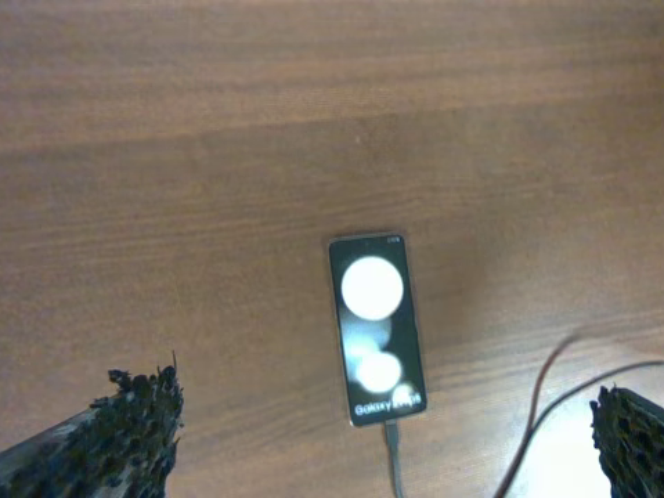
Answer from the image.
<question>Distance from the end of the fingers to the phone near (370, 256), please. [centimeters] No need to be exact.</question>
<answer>31 cm</answer>
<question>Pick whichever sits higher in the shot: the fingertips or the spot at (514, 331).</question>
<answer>the spot at (514, 331)</answer>
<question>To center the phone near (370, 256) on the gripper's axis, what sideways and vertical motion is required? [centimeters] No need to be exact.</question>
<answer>left: 2 cm, down: 11 cm</answer>
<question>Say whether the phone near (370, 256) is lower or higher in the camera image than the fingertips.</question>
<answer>higher</answer>
